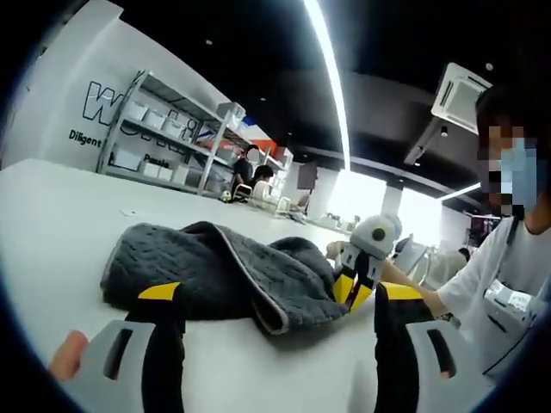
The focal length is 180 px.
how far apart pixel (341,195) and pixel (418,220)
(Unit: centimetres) 288.0 centimetres
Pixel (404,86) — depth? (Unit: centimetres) 175.1 centimetres
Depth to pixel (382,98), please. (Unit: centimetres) 230.5 centimetres
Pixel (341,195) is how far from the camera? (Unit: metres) 5.845 metres
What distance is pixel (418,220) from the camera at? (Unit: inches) 183.0 inches
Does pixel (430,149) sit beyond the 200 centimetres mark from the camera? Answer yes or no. Yes
